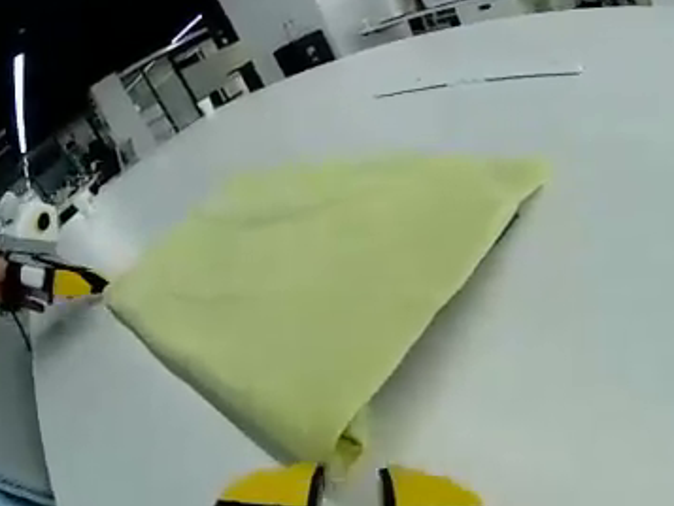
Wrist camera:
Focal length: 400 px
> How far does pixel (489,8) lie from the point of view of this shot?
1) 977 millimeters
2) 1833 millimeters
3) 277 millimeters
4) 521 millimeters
2)
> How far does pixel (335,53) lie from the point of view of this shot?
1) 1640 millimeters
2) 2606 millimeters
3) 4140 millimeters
2)
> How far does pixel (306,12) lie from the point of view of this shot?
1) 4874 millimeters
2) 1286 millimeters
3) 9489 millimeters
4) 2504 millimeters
4)
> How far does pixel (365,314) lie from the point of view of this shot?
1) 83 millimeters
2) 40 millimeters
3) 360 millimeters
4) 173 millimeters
4)
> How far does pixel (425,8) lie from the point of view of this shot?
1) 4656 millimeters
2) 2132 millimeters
2)
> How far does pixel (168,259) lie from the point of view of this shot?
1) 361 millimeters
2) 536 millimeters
1)
